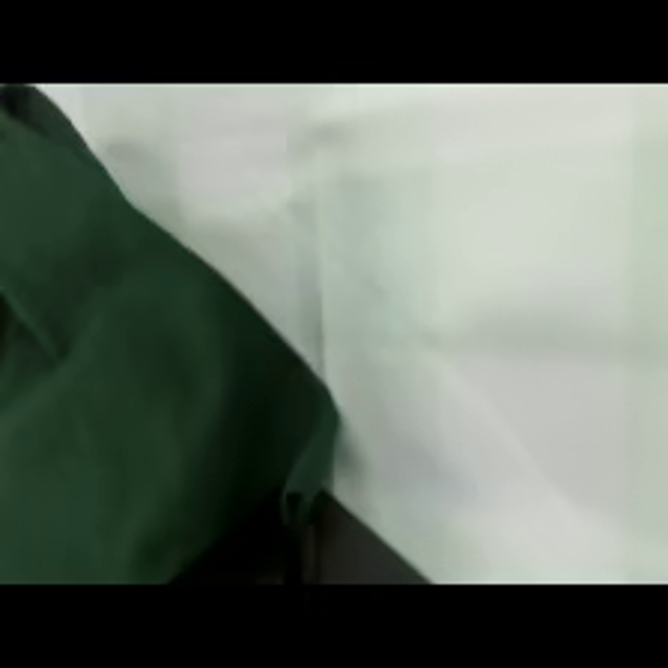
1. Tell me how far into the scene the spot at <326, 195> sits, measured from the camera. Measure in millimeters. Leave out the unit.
175
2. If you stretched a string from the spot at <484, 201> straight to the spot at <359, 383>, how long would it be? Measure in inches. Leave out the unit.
2.2
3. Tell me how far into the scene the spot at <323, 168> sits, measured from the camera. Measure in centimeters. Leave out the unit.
17.4
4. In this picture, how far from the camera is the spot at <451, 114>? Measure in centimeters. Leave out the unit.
15.1
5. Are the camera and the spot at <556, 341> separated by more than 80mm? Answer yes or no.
yes
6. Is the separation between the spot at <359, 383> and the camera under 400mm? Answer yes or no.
yes
